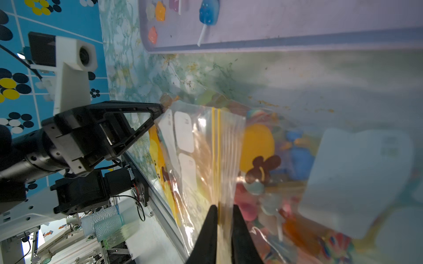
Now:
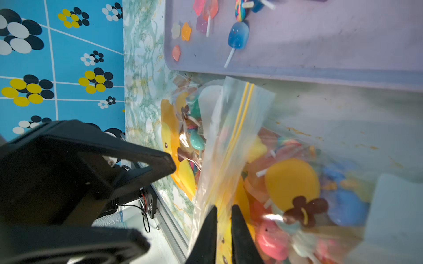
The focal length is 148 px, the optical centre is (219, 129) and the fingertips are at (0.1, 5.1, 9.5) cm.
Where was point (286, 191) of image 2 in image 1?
[248, 154]
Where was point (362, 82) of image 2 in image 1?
[317, 45]
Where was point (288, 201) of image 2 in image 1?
[249, 162]
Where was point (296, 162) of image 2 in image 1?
[257, 126]
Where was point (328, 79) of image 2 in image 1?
[288, 46]
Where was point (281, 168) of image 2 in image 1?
[244, 133]
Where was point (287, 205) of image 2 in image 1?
[248, 166]
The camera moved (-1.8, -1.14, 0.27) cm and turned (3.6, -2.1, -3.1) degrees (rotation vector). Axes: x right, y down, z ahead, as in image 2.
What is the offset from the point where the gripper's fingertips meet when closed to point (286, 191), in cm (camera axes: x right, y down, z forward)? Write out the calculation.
Same point in image 1: (248, 154)
Lens distortion: small
Corrected for the turn = (248, 154) rotated by (-3.6, 2.1, 3.1) degrees = (252, 166)
Disparity in x = 252 − 286 = -34 px
Pixels from centre = 252 − 219 = 33 px
Depth = (focal length × move right − pixels from centre × move ahead) ÷ disparity = (148 × (-1.8) − 33 × 0.27) ÷ (-34) = (-266.4 − 8.91) ÷ (-34) = -275.31 ÷ (-34) = 8.1 cm
Right of the camera ≈ 3.7 cm
Down from the camera ≈ 3.2 cm
From the fingertips = (right, down, depth) − fingertips = (3.7, 3.2, 8.1) − (0.1, 5.1, 9.5) = (3.6, -1.9, -1.4) cm
Between the fingers? no
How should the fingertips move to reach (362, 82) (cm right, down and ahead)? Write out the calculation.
Same point in image 1: (317, 45)
Lens distortion: small
Corrected for the turn = (317, 45) rotated by (-3.6, 2.1, 3.1) degrees = (326, 60)
Disparity in x = 326 − 362 = -36 px
Pixels from centre = 326 − 219 = 107 px
Depth = (focal length × move right − pixels from centre × move ahead) ÷ disparity = (148 × (-1.8) − 107 × 0.27) ÷ (-36) = (-266.4 − 28.89) ÷ (-36) = -295.29 ÷ (-36) = 8.2 cm
Right of the camera ≈ 8.0 cm
Down from the camera ≈ -2.4 cm
From the fingertips = (right, down, depth) − fingertips = (8.0, -2.4, 8.2) − (0.1, 5.1, 9.5) = (7.9, -7.5, -1.3) cm
Between the fingers? no
